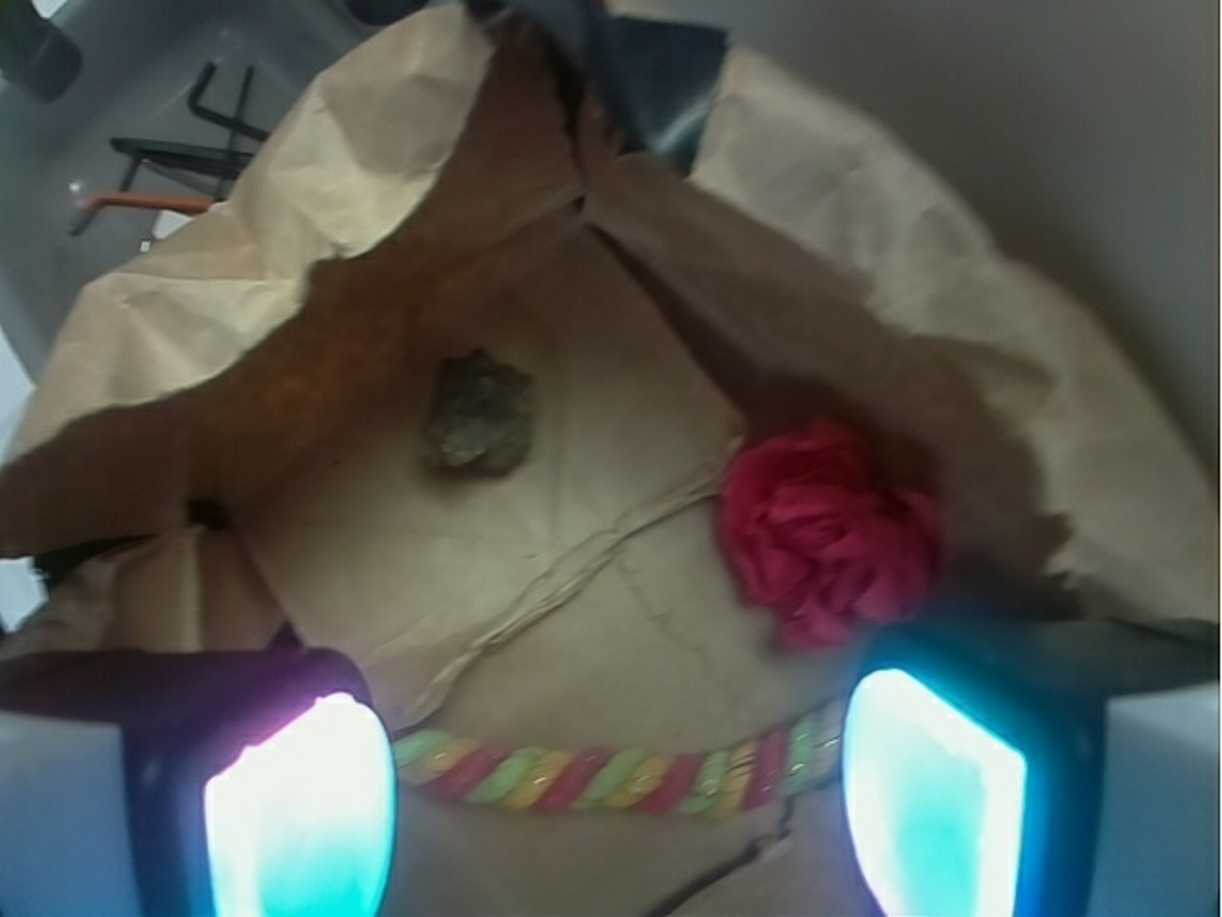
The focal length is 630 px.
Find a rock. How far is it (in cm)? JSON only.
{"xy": [480, 409], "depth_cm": 18.9}
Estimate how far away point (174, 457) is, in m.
0.144
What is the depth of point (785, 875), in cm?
19.8
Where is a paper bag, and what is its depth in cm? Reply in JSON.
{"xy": [575, 575], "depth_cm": 20.7}
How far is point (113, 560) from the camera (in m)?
0.128
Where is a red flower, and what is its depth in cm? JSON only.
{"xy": [831, 533], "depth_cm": 16.7}
